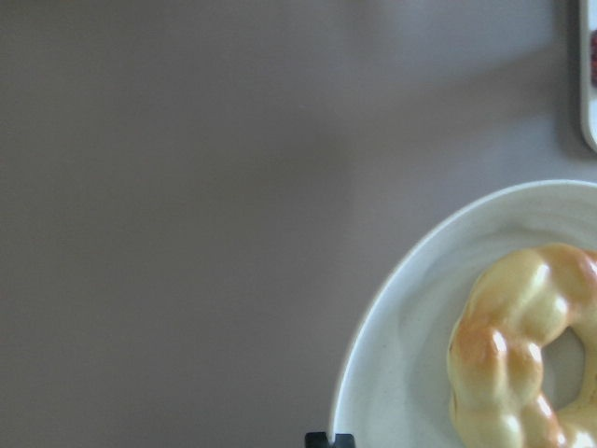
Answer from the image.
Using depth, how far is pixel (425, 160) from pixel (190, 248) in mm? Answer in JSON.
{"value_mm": 194}
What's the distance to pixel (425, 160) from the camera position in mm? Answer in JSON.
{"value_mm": 346}
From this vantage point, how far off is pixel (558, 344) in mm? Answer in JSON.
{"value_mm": 187}
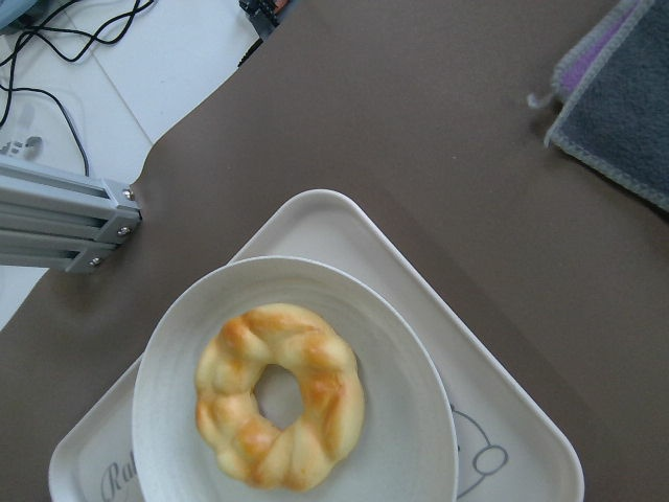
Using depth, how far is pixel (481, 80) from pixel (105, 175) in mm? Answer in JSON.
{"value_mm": 406}
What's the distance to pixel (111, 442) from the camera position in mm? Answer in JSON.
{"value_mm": 342}
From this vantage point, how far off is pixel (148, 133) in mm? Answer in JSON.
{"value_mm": 493}
